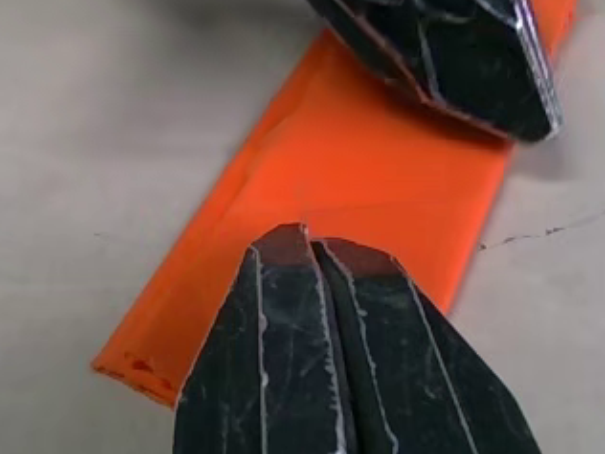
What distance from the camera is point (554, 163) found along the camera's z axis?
0.12m

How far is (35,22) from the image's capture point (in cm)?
12.6

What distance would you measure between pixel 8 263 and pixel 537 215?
7.7 cm

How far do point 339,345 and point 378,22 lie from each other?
63 millimetres

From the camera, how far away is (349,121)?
4.84 inches

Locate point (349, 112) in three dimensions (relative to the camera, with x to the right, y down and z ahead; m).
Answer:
(0.008, -0.019, 0.124)

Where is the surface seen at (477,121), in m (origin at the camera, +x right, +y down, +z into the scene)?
(0.028, -0.017, 0.119)

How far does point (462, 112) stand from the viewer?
0.391 feet

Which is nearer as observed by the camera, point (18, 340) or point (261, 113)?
point (18, 340)

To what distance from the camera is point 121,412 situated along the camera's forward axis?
3.75 inches

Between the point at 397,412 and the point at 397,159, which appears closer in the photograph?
the point at 397,412

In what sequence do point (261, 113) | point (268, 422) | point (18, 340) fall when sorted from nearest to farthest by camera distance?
1. point (268, 422)
2. point (18, 340)
3. point (261, 113)

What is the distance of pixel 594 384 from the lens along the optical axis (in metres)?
0.10

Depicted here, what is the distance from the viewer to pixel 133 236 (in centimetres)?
11.0

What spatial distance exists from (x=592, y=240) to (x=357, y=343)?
0.183ft

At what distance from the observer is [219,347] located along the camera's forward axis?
2.92 inches

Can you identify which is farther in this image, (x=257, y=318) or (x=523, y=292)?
(x=523, y=292)

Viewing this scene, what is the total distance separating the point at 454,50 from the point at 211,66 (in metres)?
0.04

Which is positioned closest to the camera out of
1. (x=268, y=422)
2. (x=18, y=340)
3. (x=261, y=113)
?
(x=268, y=422)

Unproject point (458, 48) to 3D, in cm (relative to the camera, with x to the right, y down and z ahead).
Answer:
(2.4, -2.8, 11.6)

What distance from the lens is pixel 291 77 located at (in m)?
0.13
